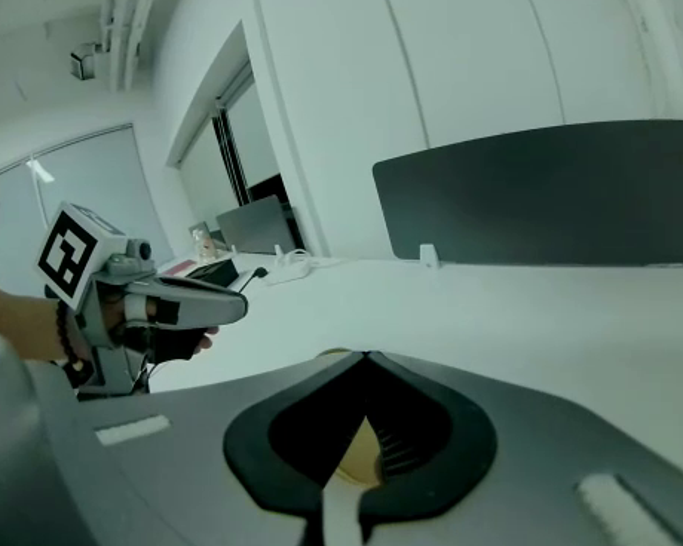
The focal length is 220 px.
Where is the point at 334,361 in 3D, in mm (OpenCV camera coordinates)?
(-4, 42, 106)

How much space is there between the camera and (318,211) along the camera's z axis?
797 mm

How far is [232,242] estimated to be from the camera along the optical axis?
128.5cm

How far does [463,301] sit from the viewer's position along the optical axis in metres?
0.350

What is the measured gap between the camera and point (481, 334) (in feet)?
0.918

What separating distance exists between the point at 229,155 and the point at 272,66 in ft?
2.923

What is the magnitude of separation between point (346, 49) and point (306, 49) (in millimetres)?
165

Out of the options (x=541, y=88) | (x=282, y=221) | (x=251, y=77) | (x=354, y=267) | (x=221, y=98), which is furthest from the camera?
(x=221, y=98)

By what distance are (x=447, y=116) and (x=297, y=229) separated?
658mm

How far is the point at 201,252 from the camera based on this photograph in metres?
1.122

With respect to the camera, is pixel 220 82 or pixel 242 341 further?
pixel 220 82

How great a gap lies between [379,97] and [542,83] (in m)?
0.376

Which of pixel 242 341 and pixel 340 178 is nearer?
pixel 242 341

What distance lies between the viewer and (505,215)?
0.324m

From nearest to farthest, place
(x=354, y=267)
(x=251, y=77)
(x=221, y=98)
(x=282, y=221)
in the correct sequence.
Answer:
(x=354, y=267)
(x=282, y=221)
(x=251, y=77)
(x=221, y=98)

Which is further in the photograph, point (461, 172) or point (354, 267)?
point (354, 267)

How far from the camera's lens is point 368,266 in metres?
0.592

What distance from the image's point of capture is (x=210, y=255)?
3.765 ft

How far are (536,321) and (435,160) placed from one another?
316mm

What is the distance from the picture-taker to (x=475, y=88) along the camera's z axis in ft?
1.045

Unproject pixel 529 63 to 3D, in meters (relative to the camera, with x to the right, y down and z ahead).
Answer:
(0.352, -0.393, 0.225)

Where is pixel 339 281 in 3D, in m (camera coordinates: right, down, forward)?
(-0.006, 0.021, 0.573)

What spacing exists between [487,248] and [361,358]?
1.286 ft
